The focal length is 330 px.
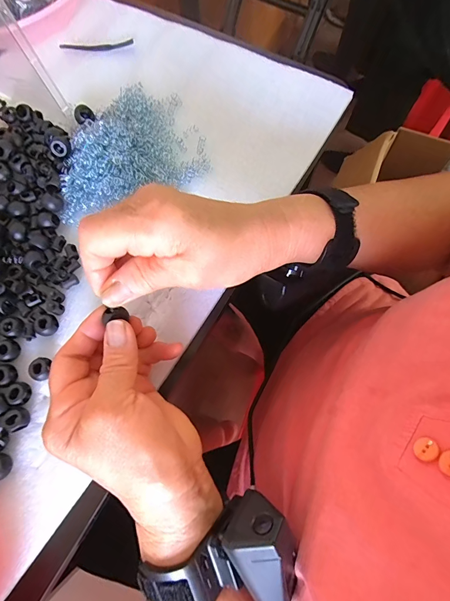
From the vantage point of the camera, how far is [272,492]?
0.263 meters

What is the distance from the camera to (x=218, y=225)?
0.187 meters

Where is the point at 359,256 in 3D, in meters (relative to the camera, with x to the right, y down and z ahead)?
(0.112, -0.036, 0.272)

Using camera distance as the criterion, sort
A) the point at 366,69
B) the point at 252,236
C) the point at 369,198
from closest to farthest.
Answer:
the point at 252,236 → the point at 369,198 → the point at 366,69

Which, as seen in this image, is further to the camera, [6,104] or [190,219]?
[6,104]

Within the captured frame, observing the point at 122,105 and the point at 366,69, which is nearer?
the point at 122,105

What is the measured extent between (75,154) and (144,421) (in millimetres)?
249

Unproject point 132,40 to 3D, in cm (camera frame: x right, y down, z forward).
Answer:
(-10.2, -28.7, 36.4)

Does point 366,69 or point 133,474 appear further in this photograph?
point 366,69

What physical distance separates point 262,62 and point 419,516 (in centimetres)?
39.8

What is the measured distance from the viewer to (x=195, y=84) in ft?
1.126

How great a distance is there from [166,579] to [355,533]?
0.346 feet

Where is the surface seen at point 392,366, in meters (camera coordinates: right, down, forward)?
(0.110, 0.044, 0.217)

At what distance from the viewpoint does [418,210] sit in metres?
0.265

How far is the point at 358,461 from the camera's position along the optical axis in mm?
196

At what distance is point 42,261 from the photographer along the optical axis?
283 mm

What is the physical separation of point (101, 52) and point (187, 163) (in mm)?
187

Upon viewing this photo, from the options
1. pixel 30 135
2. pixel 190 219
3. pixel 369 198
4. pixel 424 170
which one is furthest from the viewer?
pixel 424 170

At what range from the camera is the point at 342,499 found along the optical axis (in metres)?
0.189

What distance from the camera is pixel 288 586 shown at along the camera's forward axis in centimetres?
19.6

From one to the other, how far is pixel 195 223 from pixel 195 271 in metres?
0.027

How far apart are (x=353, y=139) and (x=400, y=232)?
1006 millimetres

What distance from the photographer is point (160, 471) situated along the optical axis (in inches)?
7.14
